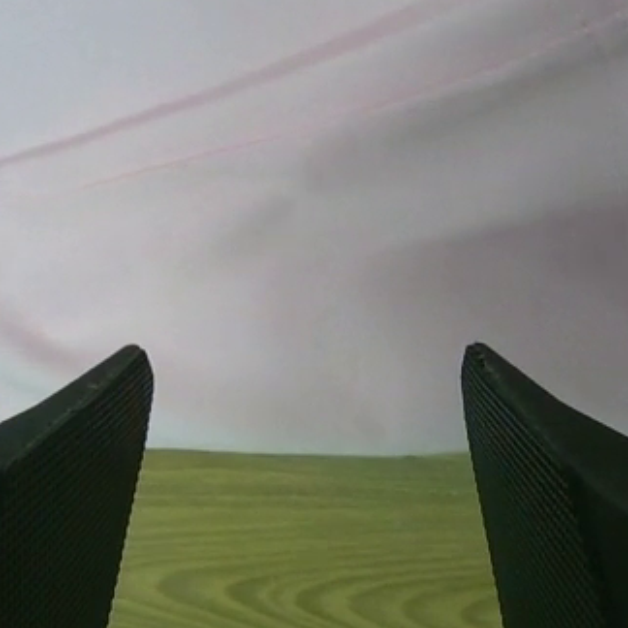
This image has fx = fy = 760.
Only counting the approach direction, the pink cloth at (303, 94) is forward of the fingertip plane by 7.9 centimeters.
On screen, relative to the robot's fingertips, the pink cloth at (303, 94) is higher.
